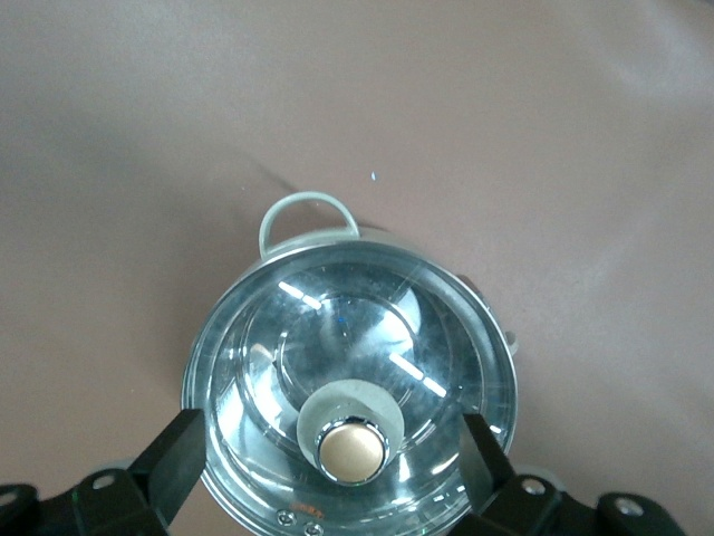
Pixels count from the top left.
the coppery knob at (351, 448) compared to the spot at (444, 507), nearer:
The coppery knob at (351, 448).
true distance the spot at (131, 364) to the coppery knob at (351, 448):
29.5 cm.
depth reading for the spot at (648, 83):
41.8 cm.
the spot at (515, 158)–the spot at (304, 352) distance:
27.6 cm.
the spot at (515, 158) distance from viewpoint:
42.3 cm.
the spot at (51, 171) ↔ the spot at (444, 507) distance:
45.6 cm.
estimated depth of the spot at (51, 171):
40.8 cm.
